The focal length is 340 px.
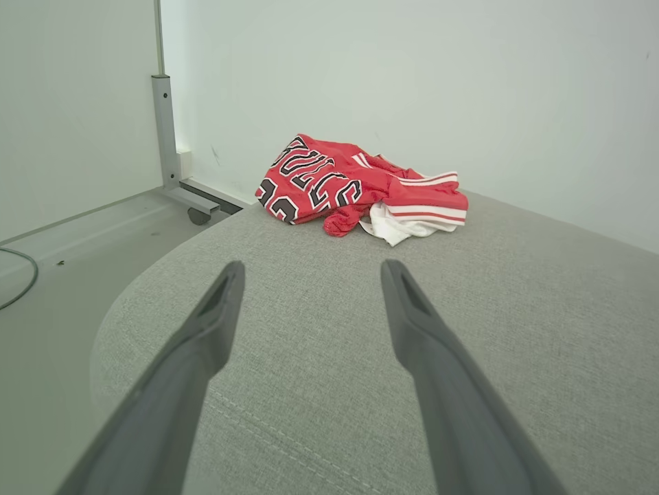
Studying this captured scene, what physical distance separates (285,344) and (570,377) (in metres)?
0.21

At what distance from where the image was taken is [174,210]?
1008 mm

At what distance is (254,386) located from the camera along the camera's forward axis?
0.22m

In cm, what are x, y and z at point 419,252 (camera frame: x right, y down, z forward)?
(9.0, 0.5, 33.9)

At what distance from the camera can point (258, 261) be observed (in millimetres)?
309

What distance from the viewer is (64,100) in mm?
649

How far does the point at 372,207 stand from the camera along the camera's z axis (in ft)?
1.20

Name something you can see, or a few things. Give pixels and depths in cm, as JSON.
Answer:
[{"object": "metal post", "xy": [164, 131], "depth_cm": 85.8}]

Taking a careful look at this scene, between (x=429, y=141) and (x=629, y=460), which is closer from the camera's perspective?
(x=629, y=460)

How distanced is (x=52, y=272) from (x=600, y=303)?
96.9 centimetres

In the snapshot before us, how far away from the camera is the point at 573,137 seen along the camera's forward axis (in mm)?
605

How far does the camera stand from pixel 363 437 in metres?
0.20

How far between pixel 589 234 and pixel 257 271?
434mm

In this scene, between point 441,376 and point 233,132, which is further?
point 233,132

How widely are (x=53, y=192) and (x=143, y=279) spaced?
1.993 feet

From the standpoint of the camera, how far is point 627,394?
0.23 meters

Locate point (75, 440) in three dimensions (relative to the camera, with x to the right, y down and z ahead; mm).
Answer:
(-363, 275, 424)

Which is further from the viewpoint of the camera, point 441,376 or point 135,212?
point 135,212
